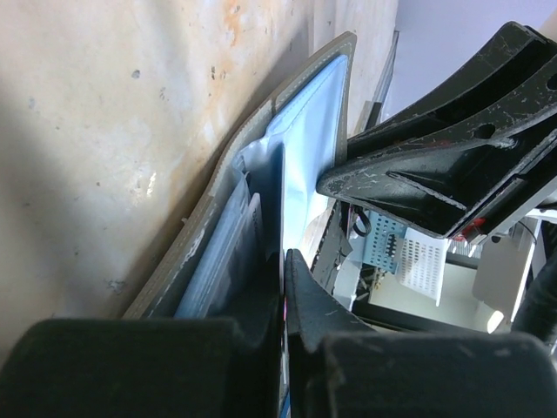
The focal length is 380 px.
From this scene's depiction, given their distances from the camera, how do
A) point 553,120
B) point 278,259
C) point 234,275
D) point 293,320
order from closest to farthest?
point 293,320 < point 234,275 < point 278,259 < point 553,120

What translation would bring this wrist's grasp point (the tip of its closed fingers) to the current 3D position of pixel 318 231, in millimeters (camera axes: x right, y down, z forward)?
(29, -2, 142)

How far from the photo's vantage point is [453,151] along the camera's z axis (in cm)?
17.3

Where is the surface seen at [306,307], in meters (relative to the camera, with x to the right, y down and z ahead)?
(0.007, 0.023, 0.088)

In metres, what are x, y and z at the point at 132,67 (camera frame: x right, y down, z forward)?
(-0.026, -0.025, 0.066)

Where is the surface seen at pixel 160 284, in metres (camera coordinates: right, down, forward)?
(-0.025, 0.016, 0.082)

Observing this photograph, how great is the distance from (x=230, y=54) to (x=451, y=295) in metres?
5.439

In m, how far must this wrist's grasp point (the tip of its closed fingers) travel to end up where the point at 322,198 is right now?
0.067

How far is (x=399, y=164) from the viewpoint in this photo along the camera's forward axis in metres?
0.184

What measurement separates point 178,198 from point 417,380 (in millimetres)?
71

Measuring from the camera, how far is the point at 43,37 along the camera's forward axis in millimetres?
50

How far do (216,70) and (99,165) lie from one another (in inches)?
1.69

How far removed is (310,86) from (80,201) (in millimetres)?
99

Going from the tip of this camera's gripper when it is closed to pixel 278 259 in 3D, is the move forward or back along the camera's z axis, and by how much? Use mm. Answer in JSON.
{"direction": "back", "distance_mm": 22}

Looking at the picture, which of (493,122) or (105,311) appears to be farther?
(493,122)

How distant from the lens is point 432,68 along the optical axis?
64.3 centimetres

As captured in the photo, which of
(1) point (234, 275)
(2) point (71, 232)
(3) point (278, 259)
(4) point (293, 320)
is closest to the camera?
(2) point (71, 232)

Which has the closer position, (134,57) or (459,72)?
(134,57)

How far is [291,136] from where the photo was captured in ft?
0.448

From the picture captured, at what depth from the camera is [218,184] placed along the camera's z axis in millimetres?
99

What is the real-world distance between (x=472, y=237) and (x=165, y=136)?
185 millimetres

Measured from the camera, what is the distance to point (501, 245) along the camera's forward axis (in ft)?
3.346

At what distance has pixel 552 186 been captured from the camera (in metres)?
0.181

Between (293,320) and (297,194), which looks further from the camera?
(297,194)

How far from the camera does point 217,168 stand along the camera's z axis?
100 mm

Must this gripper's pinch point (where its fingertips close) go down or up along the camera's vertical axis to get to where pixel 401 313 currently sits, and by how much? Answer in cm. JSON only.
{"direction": "down", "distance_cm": 131.2}

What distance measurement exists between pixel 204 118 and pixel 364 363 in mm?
76
